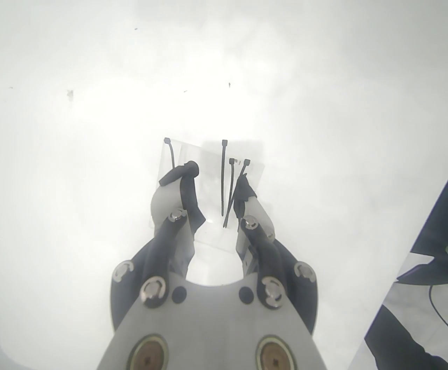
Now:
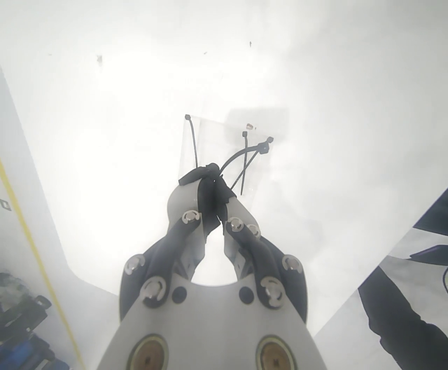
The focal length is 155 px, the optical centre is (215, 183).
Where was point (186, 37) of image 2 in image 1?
[165, 76]
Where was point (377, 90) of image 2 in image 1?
[348, 125]
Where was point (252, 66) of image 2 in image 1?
[231, 103]
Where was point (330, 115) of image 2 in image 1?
[309, 147]
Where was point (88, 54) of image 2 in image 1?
[58, 89]
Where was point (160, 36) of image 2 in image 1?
[138, 75]
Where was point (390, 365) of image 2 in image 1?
out of view
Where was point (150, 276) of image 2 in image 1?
on the gripper
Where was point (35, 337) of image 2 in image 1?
out of view
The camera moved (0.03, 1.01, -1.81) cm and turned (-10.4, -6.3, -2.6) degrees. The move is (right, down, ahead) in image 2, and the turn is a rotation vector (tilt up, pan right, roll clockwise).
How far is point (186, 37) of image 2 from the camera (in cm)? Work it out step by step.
Match in image 1: (165, 76)
Lens distortion: small
Corrected for the turn = (165, 76) rotated by (10.4, 6.3, 2.6) degrees = (183, 30)
Disparity in y = 30 - 37 = -7 px, too small to triangulate
Depth: about 17.0 cm
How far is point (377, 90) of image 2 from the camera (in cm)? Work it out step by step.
Match in image 1: (348, 125)
Lens distortion: small
Corrected for the turn = (348, 125) rotated by (10.4, 6.3, 2.6) degrees = (400, 89)
Disparity in x = 400 - 377 = 23 px
Pixels from centre = 400 - 215 = 185 px
Depth = (focal length * move right - pixels from centre * move ahead) / disparity = (155 * 0.03 - 185 * (-1.81)) / 23 = (4.65 - (-334.85)) / 23 = 339.5 / 23 = 14.8 cm
